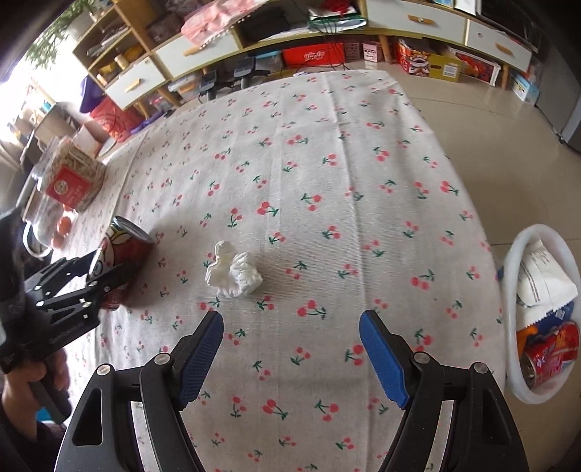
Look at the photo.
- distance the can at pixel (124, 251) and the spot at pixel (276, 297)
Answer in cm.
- About 14.7 centimetres apart.
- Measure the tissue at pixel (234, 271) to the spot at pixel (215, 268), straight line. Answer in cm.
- About 1.5 centimetres apart.
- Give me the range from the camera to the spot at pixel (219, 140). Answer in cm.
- Looks like 22.3 centimetres.
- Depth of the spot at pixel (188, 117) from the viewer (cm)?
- The spot at pixel (188, 117) sits about 26.3 centimetres away.
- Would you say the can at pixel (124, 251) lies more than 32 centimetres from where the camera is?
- No
